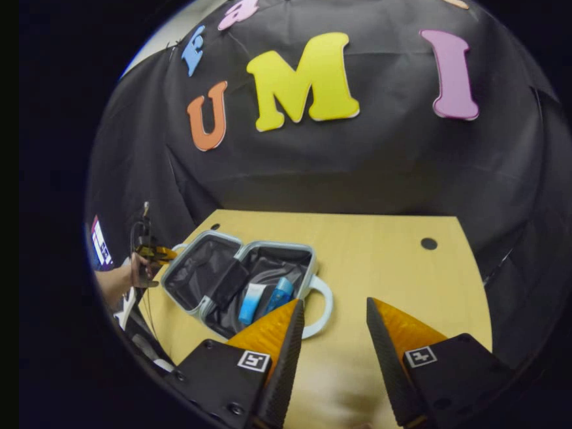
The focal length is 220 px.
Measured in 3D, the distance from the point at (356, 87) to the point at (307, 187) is 41.9cm.
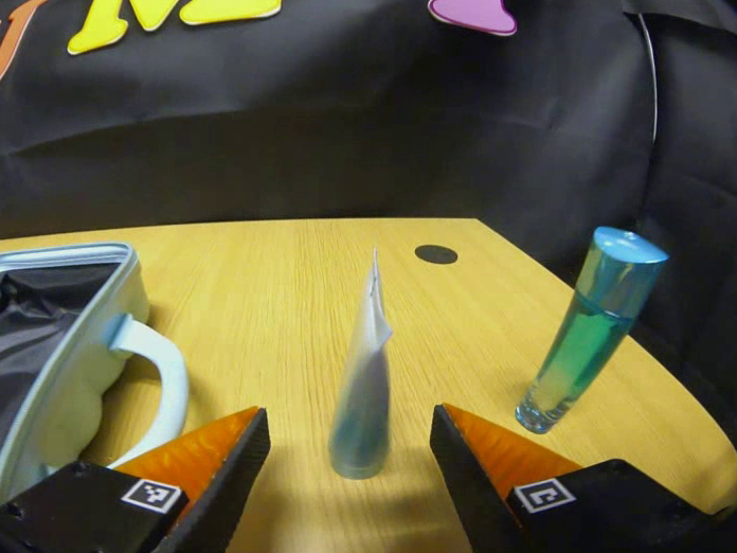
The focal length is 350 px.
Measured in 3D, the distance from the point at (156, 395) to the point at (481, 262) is 37.4cm.
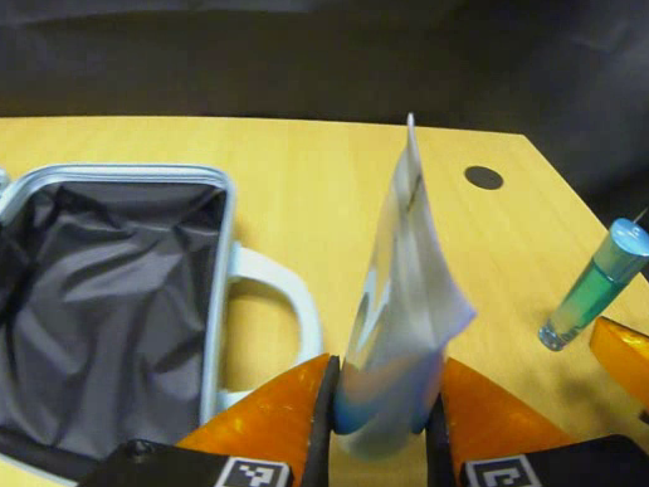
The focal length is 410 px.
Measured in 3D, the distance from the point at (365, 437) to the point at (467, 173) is 45.1cm.
